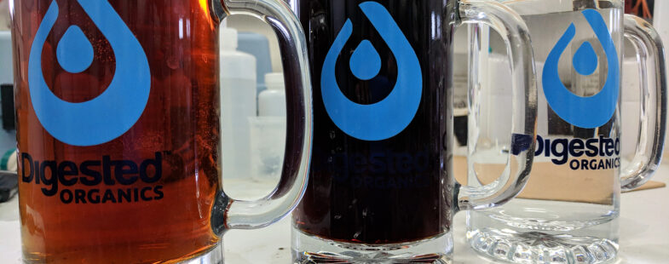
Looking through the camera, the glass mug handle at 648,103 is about 16 in away.
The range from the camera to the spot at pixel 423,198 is 12 in.
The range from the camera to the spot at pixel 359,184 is 12 in.
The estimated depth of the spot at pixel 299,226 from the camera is 13 in.
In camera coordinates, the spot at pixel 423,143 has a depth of 12 in.
